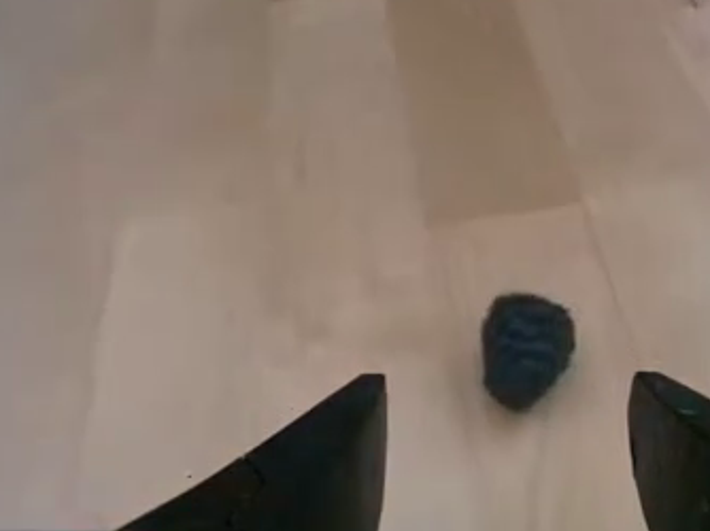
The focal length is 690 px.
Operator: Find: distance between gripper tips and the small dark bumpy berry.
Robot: 49 mm.
